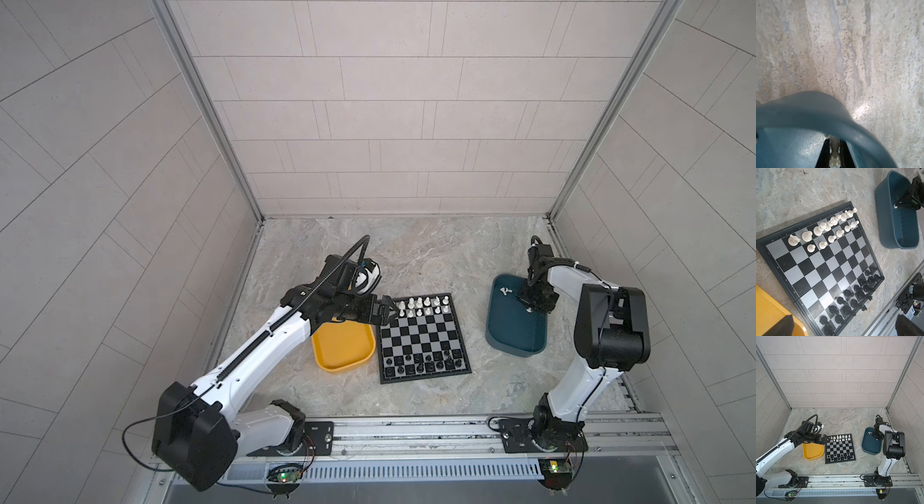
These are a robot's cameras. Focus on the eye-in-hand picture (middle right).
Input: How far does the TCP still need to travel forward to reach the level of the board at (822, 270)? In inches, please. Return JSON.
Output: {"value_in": 6.0}
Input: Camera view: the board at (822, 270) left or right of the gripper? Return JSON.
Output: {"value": "left"}
